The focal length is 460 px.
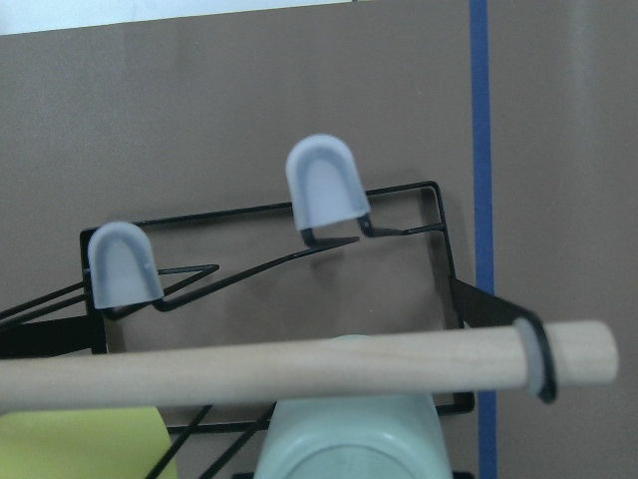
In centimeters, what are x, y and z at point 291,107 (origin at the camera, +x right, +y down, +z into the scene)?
(-1.8, -8.6, 29.5)

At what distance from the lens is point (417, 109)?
0.282m

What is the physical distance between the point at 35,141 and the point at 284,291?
0.208m

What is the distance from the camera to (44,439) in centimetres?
17.0

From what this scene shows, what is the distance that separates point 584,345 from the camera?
99 millimetres

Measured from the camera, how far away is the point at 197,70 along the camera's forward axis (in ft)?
1.006

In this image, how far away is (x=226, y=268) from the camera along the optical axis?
298 mm

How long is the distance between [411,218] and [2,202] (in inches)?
11.20

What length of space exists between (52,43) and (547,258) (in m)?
0.359

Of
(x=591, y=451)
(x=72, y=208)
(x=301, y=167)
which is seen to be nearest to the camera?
(x=301, y=167)

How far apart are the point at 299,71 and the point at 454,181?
11.9 centimetres

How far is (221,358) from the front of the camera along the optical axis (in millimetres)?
113

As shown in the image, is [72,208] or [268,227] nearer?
[268,227]

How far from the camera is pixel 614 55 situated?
264 mm

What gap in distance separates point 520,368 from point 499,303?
5.7 cm

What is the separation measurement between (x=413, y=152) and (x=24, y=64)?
0.281 m

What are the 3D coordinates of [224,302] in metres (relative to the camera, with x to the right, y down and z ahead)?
(-0.060, 0.039, 0.297)

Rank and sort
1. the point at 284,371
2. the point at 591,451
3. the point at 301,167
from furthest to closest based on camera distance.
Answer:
the point at 591,451 > the point at 301,167 > the point at 284,371

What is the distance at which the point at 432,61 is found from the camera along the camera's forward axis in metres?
0.281

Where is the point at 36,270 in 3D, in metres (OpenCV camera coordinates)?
(-0.196, 0.020, 0.320)

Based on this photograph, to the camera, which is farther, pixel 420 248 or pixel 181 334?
pixel 181 334

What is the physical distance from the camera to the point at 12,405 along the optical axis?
0.391 ft

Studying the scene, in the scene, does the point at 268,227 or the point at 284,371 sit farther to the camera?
the point at 268,227
